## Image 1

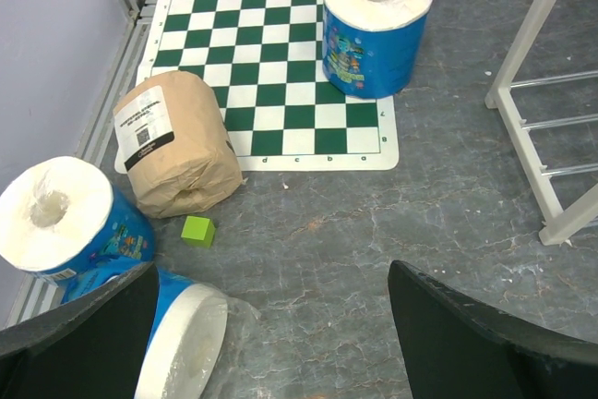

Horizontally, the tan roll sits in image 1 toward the left.
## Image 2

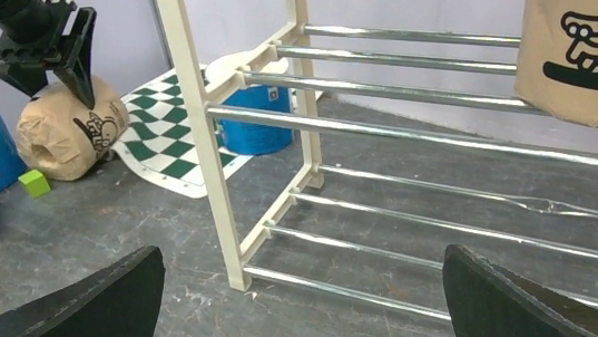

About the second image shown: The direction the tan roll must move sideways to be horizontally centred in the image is right.
